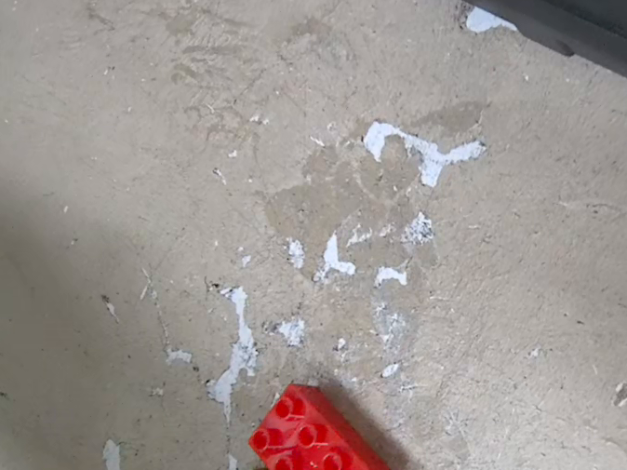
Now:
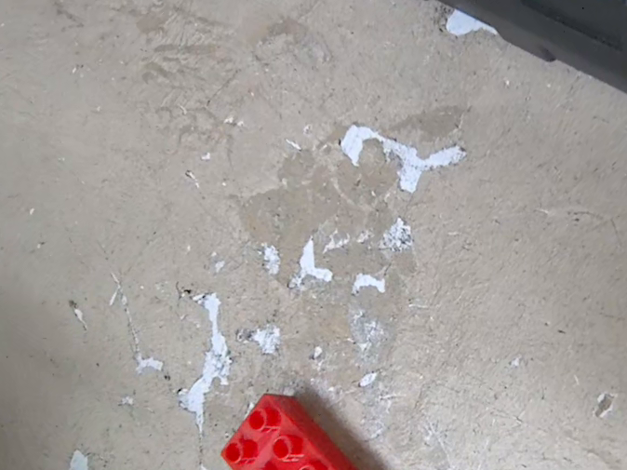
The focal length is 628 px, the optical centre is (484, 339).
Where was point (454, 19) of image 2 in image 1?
[474, 16]
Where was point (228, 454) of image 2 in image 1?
[255, 443]
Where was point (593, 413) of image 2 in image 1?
[611, 402]
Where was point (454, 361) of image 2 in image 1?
[474, 352]
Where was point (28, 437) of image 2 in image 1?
[63, 427]
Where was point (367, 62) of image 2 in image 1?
[389, 60]
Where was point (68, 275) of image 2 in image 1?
[100, 270]
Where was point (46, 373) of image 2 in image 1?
[80, 365]
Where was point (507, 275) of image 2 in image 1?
[526, 266]
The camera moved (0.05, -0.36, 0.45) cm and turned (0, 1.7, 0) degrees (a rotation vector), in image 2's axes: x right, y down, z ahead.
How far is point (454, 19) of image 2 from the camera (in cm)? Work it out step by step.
In image 1: (474, 16)
Lens distortion: small, but non-square pixels can throw off triangulation
Estimated depth ~ 28.0 cm
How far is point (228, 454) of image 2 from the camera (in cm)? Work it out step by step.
In image 1: (255, 443)
Lens distortion: small, but non-square pixels can throw off triangulation
Estimated depth ~ 25.5 cm
